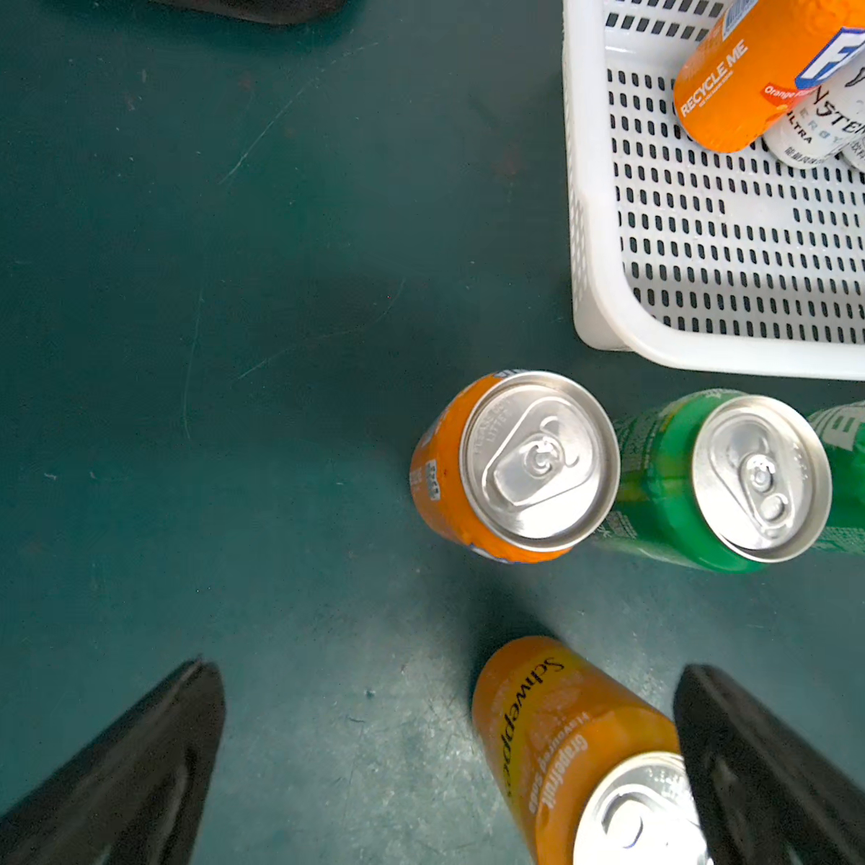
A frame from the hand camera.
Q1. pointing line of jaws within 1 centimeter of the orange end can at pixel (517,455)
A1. Nope

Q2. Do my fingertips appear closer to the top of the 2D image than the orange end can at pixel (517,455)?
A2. Nope.

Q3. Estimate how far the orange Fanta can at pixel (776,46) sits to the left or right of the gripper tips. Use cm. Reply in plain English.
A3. To be in line with the orange Fanta can at pixel (776,46), the fingertips should slide 16.7 centimeters to the right.

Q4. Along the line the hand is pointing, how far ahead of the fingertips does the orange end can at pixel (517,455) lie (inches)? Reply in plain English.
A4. Along the tool axis, the orange end can at pixel (517,455) sits beyond the tool tip by 2.8 inches.

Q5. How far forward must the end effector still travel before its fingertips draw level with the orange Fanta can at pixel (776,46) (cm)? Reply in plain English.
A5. Counting only the direction the gripper points, the orange Fanta can at pixel (776,46) is ahead of the jaw tips by 23.8 centimeters.

